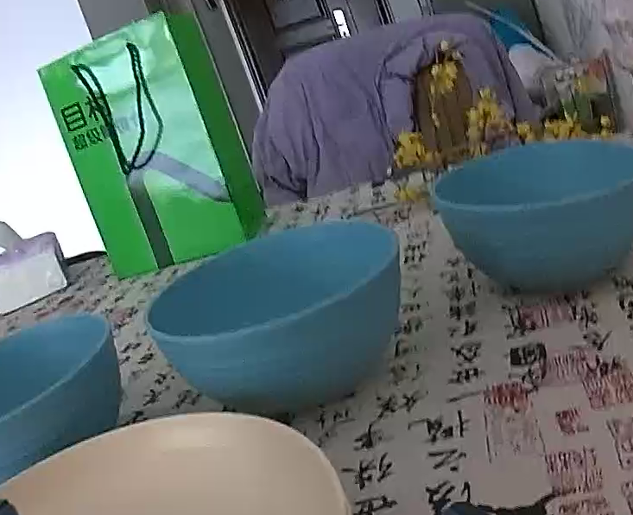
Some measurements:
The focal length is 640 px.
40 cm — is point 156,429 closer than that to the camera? yes
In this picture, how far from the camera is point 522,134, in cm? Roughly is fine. Depth: 61 cm.
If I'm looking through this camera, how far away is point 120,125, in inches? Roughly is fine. 28 in, roughly.
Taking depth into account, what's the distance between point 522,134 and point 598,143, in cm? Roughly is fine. About 17 cm.
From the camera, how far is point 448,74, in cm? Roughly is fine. 66 cm from the camera.
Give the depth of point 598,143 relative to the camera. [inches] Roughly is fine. 18 in, roughly.
